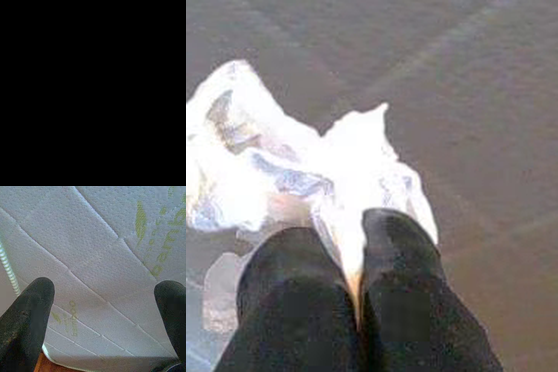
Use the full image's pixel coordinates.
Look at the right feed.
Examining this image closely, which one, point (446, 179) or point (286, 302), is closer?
point (286, 302)

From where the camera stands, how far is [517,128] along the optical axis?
23.4 cm

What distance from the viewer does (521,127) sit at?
23.3 cm

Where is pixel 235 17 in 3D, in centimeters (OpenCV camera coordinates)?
(-4.9, -6.0, 21.8)

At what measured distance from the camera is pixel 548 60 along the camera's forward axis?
0.684 ft

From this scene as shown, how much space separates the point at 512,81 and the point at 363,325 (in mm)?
164

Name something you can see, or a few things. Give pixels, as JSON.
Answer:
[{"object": "crumpled white tissue", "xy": [278, 165]}]

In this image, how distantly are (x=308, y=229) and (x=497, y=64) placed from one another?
0.142m

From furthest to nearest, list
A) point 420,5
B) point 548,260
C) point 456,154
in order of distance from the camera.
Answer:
point 548,260 → point 456,154 → point 420,5

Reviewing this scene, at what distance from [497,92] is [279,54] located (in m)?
0.080

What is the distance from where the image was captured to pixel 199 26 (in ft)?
0.736

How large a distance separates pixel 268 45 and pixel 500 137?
0.094 metres

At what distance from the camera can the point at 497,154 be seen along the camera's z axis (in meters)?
0.247

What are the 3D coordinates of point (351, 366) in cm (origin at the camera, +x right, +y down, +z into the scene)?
(-0.2, 1.8, 6.0)

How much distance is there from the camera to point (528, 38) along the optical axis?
0.669ft

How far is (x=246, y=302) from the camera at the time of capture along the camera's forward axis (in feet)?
0.244

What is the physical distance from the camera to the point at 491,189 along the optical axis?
263 millimetres

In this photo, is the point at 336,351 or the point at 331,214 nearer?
the point at 336,351
